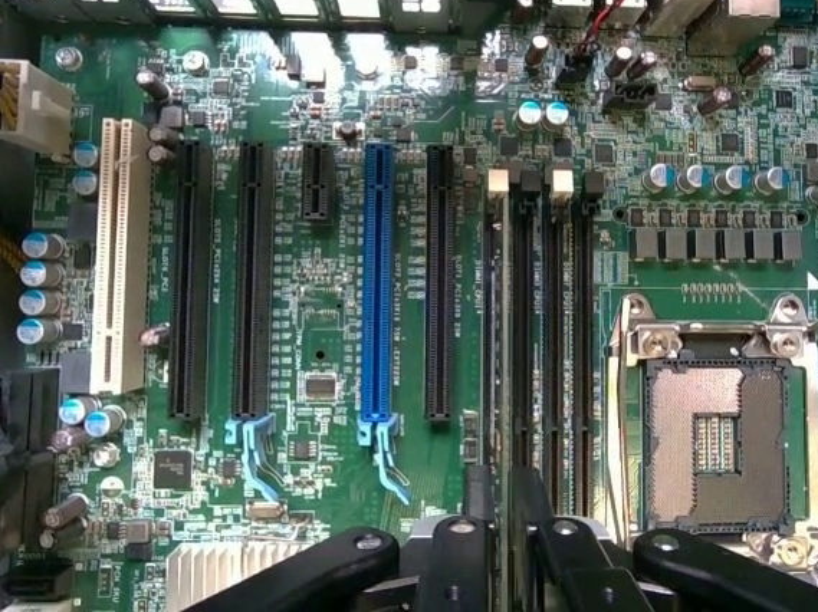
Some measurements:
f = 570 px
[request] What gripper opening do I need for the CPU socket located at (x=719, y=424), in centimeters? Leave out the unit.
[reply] 4.9
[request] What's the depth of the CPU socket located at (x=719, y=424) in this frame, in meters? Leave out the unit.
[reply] 0.195
